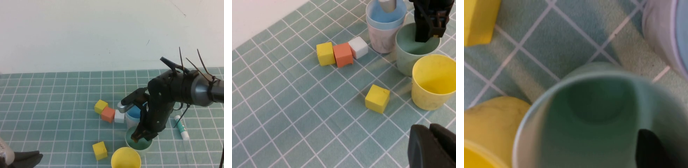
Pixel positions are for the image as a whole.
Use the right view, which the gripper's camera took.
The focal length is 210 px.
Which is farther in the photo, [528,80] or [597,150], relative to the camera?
[528,80]

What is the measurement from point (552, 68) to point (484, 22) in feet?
0.197

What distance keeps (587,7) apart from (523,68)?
0.071 metres

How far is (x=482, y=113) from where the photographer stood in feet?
0.428

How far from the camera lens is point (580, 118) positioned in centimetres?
18.0

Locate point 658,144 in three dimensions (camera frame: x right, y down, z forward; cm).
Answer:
(3.8, 2.6, 9.5)

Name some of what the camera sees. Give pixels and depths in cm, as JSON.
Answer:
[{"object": "cup", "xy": [589, 115], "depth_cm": 18.0}]

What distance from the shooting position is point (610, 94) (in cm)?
17.7

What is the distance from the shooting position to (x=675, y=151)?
0.103m

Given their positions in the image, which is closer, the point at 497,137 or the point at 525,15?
the point at 497,137

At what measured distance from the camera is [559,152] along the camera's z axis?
0.130 m

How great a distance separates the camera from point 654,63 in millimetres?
173

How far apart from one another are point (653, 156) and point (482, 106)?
10.9cm

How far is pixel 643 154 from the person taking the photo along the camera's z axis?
0.314 ft

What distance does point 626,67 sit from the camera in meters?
0.174

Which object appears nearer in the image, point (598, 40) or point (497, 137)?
point (497, 137)

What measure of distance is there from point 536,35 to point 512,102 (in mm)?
57

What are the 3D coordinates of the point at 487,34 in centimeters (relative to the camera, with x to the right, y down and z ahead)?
(-6.6, -4.1, 16.6)
